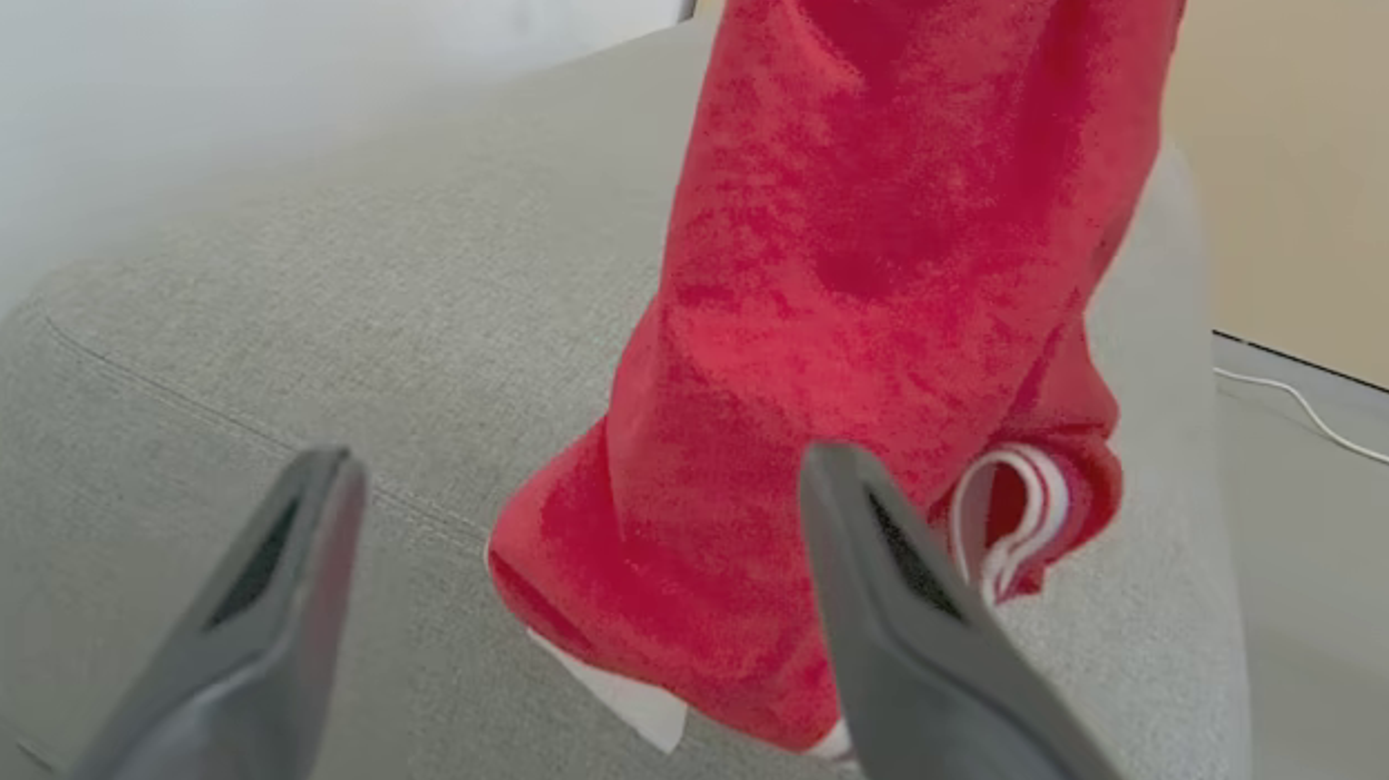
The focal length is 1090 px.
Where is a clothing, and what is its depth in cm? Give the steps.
Position in the image: (933, 96)
Edges: (717, 30), (1134, 202)
Size in the image = sqrt((1134 - 717)**2 + (202 - 30)**2) = 451 px
True size ~ 8.2 cm
Distance from the camera = focal length * true size / size in the image = 1090 * 8.2 / 451 = 19.8 cm
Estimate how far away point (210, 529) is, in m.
0.420
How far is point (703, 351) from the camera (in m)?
0.210
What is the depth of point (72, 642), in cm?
46.8
